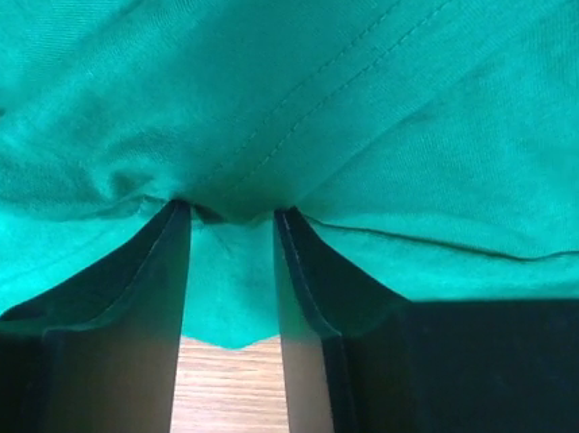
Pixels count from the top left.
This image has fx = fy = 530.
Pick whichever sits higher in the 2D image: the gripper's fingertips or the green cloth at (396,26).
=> The green cloth at (396,26) is higher in the 2D image.
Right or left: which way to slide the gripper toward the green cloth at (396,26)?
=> Right, I think.
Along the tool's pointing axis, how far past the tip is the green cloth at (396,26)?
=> Around 1.0 centimeters forward.
